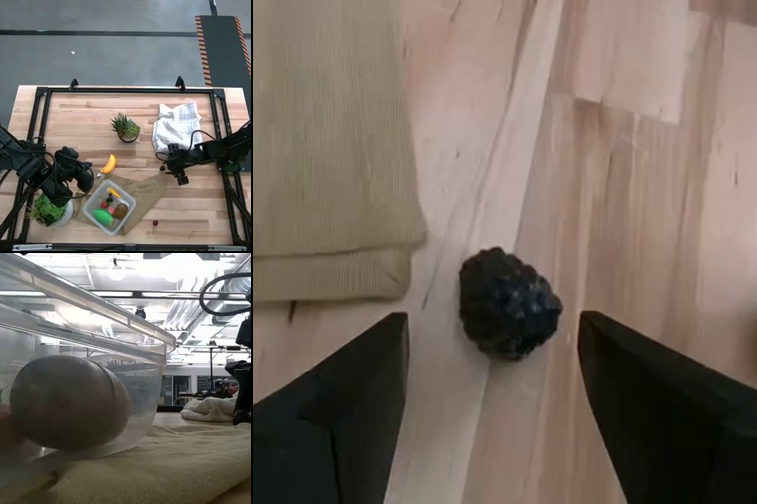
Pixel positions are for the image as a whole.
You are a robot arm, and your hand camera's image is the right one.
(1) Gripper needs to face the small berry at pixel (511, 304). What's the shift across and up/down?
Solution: The move is 2 millimetres to the right and 10 millimetres up.
